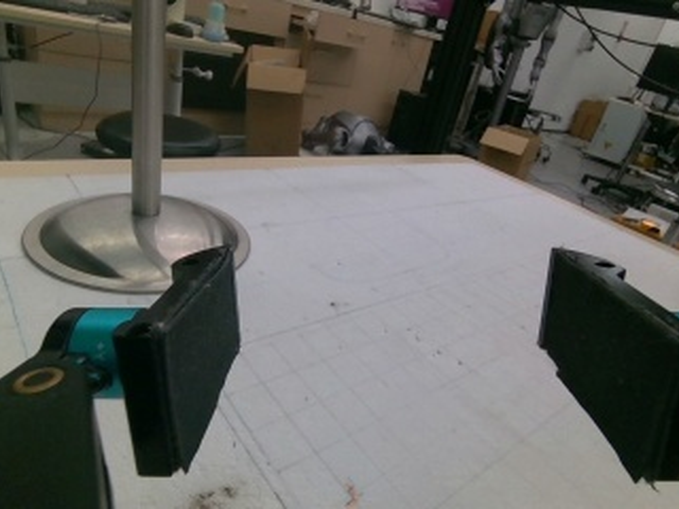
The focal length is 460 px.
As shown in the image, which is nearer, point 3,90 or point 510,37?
point 3,90

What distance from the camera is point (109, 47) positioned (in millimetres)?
1872

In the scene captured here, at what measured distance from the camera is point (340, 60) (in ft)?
9.570

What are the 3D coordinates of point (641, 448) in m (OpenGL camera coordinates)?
(0.047, -0.030, -0.071)

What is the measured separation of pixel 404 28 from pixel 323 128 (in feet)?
3.358

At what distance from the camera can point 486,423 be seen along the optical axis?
0.242 metres

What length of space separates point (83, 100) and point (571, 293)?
81.83 inches

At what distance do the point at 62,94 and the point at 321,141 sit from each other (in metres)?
1.379

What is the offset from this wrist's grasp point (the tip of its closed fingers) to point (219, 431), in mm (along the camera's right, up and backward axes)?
(-64, -71, -91)

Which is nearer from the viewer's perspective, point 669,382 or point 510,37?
point 669,382

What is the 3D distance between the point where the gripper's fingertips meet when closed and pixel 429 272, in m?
0.274

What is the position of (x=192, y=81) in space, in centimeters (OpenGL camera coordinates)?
(-80.0, 94.0, -250.7)

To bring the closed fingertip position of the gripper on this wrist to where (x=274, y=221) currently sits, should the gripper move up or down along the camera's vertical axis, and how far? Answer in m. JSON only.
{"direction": "up", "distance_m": 0.036}

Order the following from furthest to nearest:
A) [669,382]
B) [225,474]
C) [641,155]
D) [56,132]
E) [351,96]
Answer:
[641,155]
[351,96]
[56,132]
[225,474]
[669,382]

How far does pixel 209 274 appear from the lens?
0.085 metres

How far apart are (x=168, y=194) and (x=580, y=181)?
3.890m

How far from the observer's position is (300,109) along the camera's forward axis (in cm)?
231.7

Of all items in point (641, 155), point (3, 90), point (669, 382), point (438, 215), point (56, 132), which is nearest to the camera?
point (669, 382)

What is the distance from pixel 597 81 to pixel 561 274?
18.870 ft

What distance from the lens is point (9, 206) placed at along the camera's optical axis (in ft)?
1.104

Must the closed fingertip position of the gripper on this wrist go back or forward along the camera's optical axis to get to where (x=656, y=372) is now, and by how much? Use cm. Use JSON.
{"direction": "back", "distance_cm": 4.6}

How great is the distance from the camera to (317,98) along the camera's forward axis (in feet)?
9.694

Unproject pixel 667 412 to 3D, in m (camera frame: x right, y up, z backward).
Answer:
(0.048, -0.023, -0.066)

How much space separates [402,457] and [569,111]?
5547 mm

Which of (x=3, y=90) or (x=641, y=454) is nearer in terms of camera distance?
(x=641, y=454)

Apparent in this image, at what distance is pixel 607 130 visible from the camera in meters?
3.785

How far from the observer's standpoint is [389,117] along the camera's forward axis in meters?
3.435
